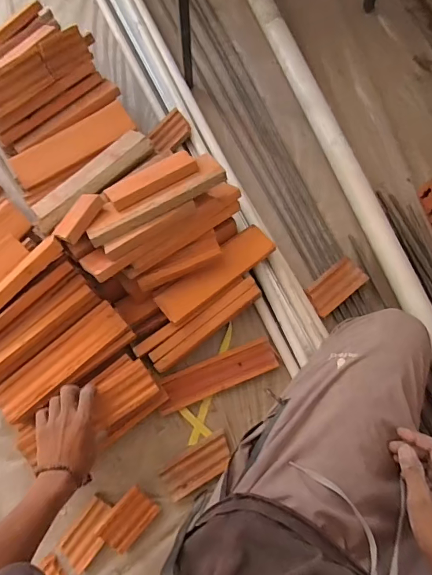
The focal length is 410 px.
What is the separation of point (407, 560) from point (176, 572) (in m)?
0.251

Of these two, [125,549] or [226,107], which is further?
[226,107]

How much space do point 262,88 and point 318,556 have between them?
863mm

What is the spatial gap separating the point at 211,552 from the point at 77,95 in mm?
792

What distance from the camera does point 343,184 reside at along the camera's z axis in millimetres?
821

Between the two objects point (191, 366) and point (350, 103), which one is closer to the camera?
point (191, 366)

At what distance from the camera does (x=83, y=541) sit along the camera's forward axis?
68.0cm

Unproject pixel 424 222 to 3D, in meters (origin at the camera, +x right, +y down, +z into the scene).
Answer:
(0.416, -0.130, 0.812)

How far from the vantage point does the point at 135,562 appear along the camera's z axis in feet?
2.255

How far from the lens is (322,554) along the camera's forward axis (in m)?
0.403

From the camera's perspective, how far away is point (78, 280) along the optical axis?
0.671 metres

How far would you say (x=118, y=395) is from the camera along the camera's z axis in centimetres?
64.3

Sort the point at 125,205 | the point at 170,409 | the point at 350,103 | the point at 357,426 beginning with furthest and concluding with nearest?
1. the point at 350,103
2. the point at 170,409
3. the point at 125,205
4. the point at 357,426

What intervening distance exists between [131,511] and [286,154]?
739 millimetres

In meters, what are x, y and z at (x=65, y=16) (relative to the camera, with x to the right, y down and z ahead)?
(-0.351, -0.633, 0.950)

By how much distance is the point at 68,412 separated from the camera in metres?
0.591

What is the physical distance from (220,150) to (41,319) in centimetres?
48.2

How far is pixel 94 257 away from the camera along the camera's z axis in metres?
0.624

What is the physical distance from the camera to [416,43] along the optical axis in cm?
89.7

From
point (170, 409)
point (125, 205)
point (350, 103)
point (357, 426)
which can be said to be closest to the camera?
point (357, 426)

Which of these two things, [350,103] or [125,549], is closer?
[125,549]

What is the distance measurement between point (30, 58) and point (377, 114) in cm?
70.3

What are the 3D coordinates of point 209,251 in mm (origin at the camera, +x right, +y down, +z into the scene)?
(-10, -62, 693)
